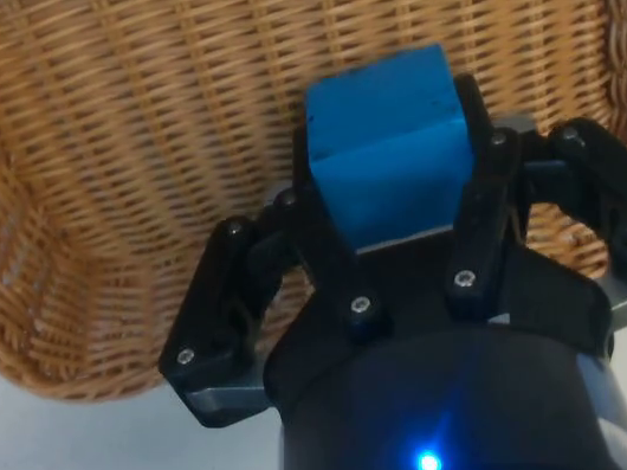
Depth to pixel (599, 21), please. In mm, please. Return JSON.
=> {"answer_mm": 276}
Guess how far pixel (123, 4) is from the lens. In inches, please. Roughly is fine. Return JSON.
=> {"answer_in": 10}
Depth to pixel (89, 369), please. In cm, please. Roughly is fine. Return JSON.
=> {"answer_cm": 30}
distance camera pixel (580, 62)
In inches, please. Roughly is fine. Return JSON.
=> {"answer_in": 11}
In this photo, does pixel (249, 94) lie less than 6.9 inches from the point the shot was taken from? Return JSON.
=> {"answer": false}
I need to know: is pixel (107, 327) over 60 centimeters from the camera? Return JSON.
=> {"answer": false}
